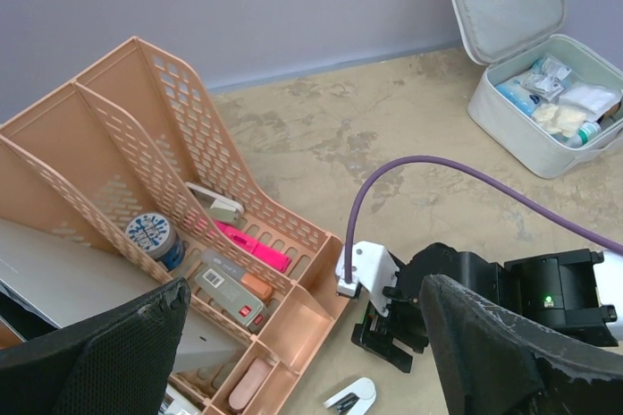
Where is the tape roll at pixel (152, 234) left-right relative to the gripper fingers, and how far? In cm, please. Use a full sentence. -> I need to move sideways to line up with the tape roll at pixel (152, 234), and the move is 23.0 cm to the left.
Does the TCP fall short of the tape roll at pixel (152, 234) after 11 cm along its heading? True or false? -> true
